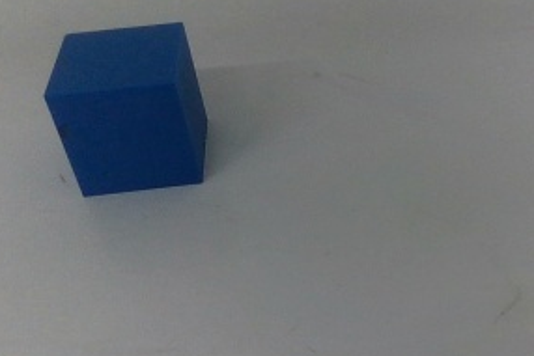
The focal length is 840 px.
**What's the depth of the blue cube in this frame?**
0.336 meters

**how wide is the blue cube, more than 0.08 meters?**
no

